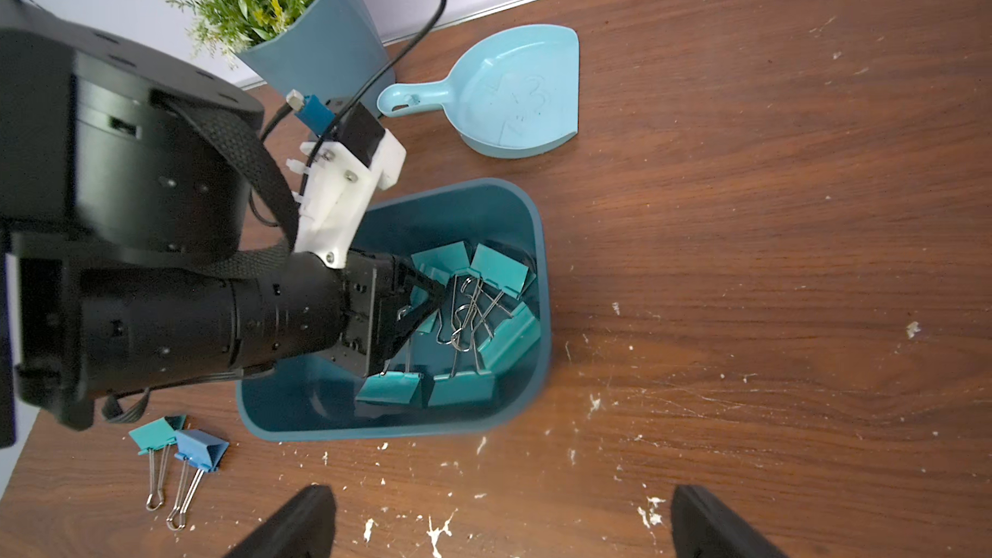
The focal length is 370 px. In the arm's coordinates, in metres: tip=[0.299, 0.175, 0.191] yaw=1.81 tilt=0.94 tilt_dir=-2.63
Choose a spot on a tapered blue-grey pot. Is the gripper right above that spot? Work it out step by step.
Tapered blue-grey pot: at (324, 58)
Going straight down, the gripper lands at: (573, 490)
Offset right in the picture ≈ -0.190 m
Offset up in the picture ≈ 0.349 m
Picture right, in the arm's axes = (cos(yaw), sin(yaw)) = (cos(1.81), sin(1.81)) = (-0.237, 0.972)
Picture up, in the arm's axes = (-sin(yaw), cos(yaw)) = (-0.972, -0.237)
Move = offset right * picture right + offset up * picture up = -0.190 * (-0.237, 0.972) + 0.349 * (-0.972, -0.237) = (-0.294, -0.267) m
New position = tip + move = (0.299, 0.175) + (-0.294, -0.267) = (0.005, -0.092) m
Distance to move = sqrt((-0.294)^2 + (-0.267)^2) = 0.397 m
Lined up (within 0.02 m)? 0.397 >= 0.02, so no
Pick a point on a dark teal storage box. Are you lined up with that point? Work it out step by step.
Dark teal storage box: at (298, 404)
Going straight down, the gripper lands at: (573, 490)
Offset right in the picture ≈ -0.227 m
Offset up in the picture ≈ 0.058 m
Picture right, in the arm's axes = (cos(yaw), sin(yaw)) = (cos(1.81), sin(1.81)) = (-0.237, 0.972)
Picture up, in the arm's axes = (-sin(yaw), cos(yaw)) = (-0.972, -0.237)
Move = offset right * picture right + offset up * picture up = -0.227 * (-0.237, 0.972) + 0.058 * (-0.972, -0.237) = (-0.003, -0.234) m
New position = tip + move = (0.299, 0.175) + (-0.003, -0.234) = (0.296, -0.059) m
Distance to move = sqrt((-0.003)^2 + (-0.234)^2) = 0.234 m
Lined up (within 0.02 m)? 0.234 >= 0.02, so no
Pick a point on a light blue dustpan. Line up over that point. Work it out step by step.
Light blue dustpan: at (508, 94)
Going straight down, the gripper lands at: (573, 490)
Offset right in the picture ≈ -0.030 m
Offset up in the picture ≈ 0.342 m
Picture right, in the arm's axes = (cos(yaw), sin(yaw)) = (cos(1.81), sin(1.81)) = (-0.237, 0.972)
Picture up, in the arm's axes = (-sin(yaw), cos(yaw)) = (-0.972, -0.237)
Move = offset right * picture right + offset up * picture up = -0.030 * (-0.237, 0.972) + 0.342 * (-0.972, -0.237) = (-0.325, -0.110) m
New position = tip + move = (0.299, 0.175) + (-0.325, -0.110) = (-0.026, 0.065) m
Distance to move = sqrt((-0.325)^2 + (-0.110)^2) = 0.343 m
Lined up to begin with (within 0.02 m)? 0.343 >= 0.02, so no
